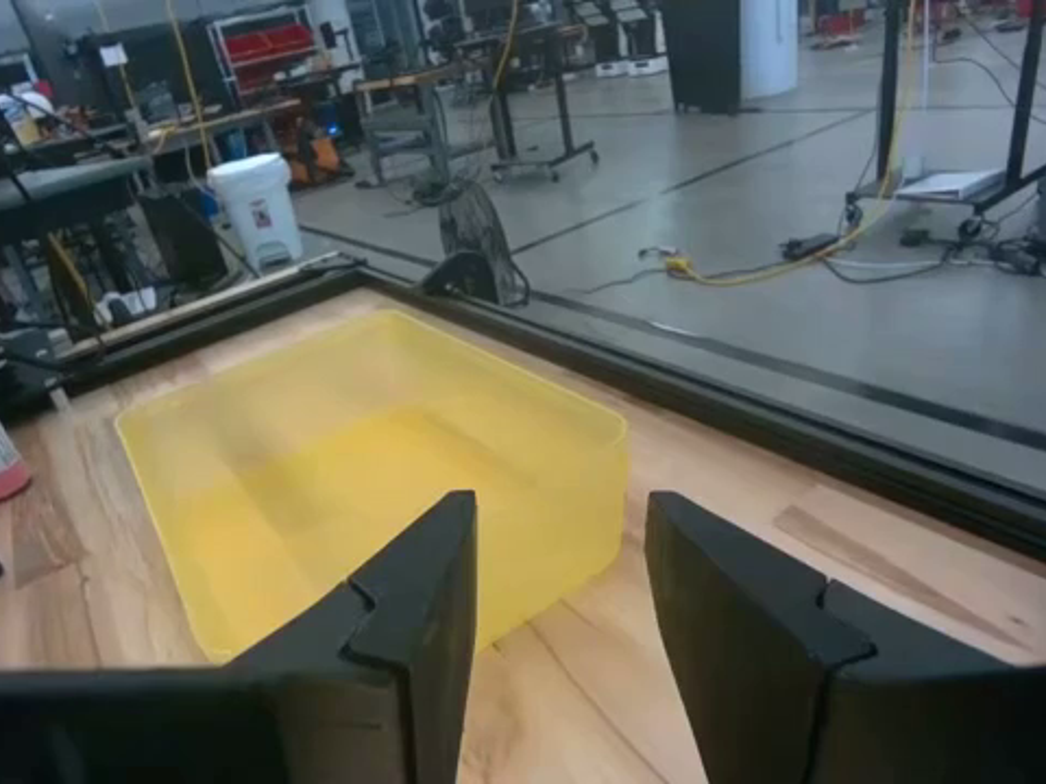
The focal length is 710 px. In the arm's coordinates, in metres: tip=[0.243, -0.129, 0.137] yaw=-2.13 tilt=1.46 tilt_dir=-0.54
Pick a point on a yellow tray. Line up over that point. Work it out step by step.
Yellow tray: at (384, 501)
Going straight down, the gripper lands: below the picture
Offset right in the picture ≈ -0.098 m
Offset up in the picture ≈ 0.241 m
Picture right, in the arm's axes = (cos(yaw), sin(yaw)) = (cos(-2.13), sin(-2.13)) = (-0.531, -0.848)
Picture up, in the arm's axes = (-sin(yaw), cos(yaw)) = (0.848, -0.531)
Move = offset right * picture right + offset up * picture up = -0.098 * (-0.531, -0.848) + 0.241 * (0.848, -0.531) = (0.256, -0.045) m
New position = tip + move = (0.243, -0.129) + (0.256, -0.045) = (0.499, -0.174) m
Length of the move = sqrt(0.256^2 + (-0.045)^2) = 0.260 m
Lined up already (within 0.02 m)? 0.260 >= 0.02, so no
